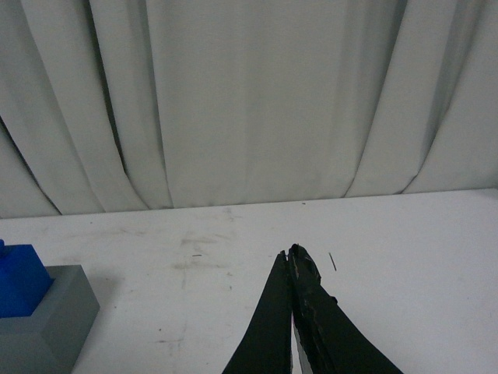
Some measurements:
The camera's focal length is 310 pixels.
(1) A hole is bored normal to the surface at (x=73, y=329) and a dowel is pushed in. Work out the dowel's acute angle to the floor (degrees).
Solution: 0°
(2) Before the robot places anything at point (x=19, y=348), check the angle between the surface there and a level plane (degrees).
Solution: 88°
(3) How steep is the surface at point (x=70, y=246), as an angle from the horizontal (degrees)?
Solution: 0°
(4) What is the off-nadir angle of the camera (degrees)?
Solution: 59°
